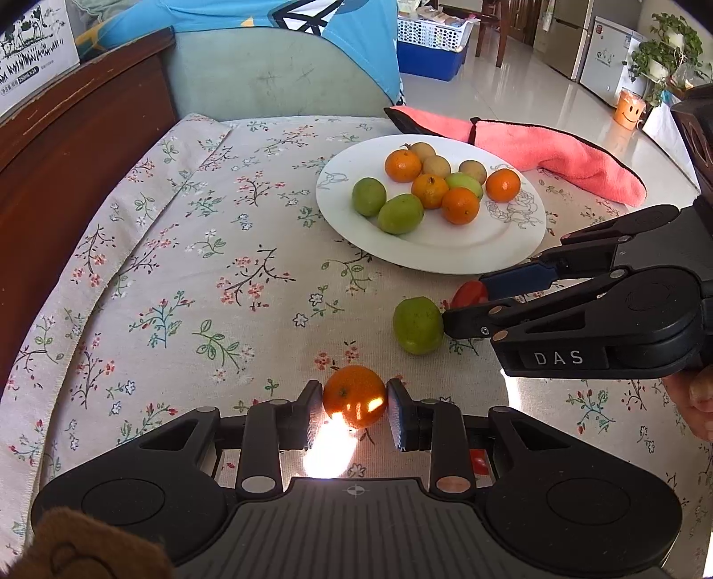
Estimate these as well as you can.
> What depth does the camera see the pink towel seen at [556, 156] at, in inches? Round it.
12 in
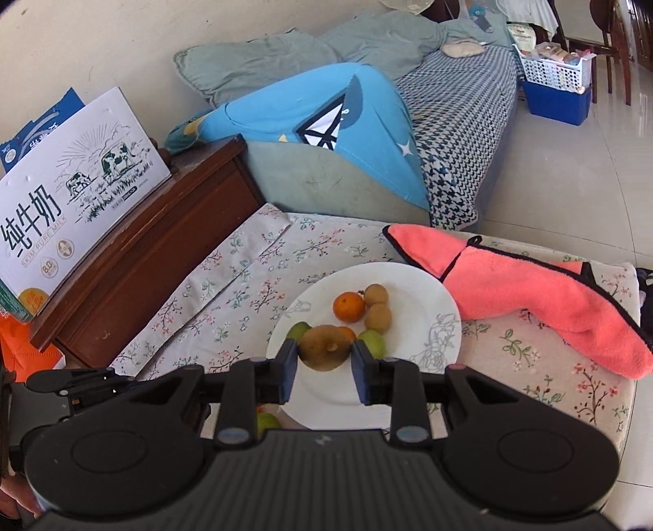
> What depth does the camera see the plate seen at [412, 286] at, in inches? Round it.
13 in
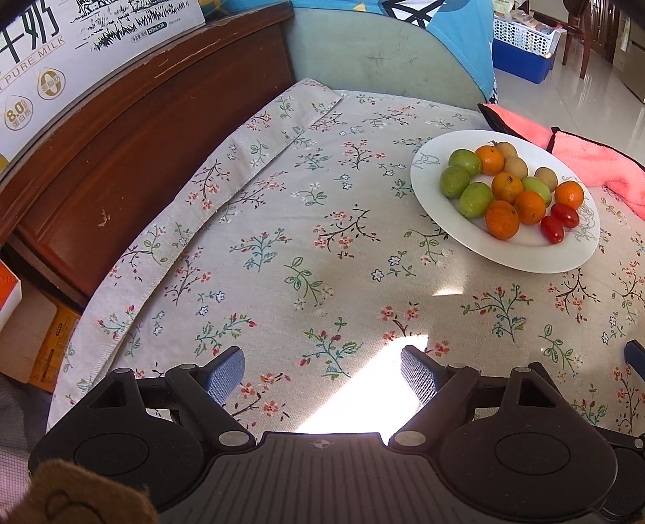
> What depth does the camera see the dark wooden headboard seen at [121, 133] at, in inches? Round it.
8 in
